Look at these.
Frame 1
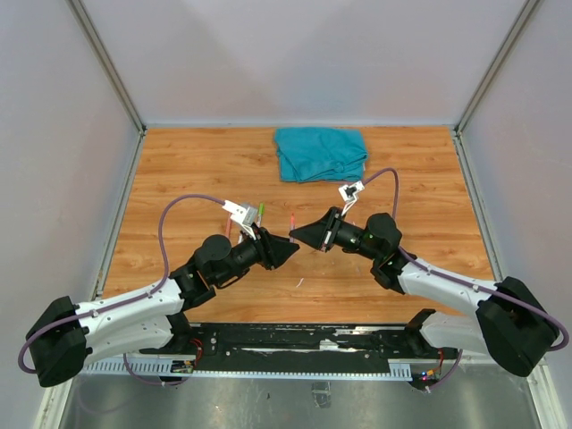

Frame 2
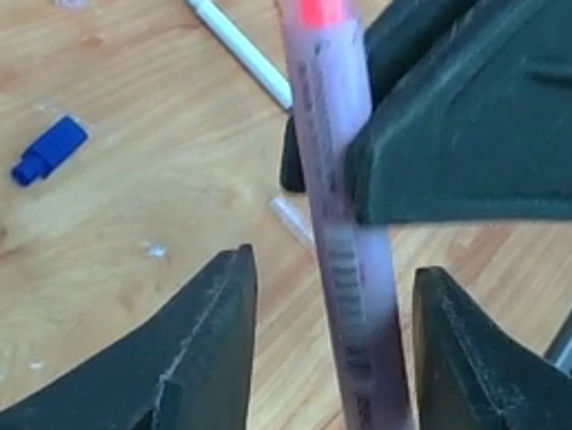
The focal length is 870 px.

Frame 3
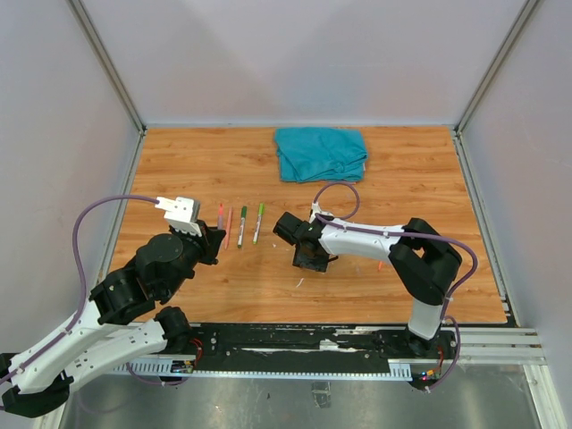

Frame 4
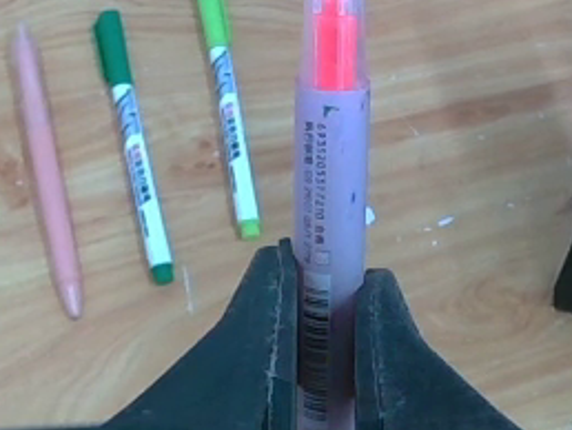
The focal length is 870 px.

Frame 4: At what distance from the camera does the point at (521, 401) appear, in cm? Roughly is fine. approximately 41 centimetres
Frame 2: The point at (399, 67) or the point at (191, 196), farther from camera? the point at (191, 196)
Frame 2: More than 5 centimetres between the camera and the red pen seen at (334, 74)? yes
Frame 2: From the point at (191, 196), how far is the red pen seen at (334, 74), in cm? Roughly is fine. approximately 27 centimetres
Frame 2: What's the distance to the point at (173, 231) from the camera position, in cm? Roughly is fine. approximately 37 centimetres
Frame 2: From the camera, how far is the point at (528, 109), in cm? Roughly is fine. approximately 13 centimetres
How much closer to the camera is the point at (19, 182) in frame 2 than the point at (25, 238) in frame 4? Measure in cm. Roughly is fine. 6 centimetres
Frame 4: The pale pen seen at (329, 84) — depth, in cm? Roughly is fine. approximately 12 centimetres
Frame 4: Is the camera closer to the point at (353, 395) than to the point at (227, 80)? yes
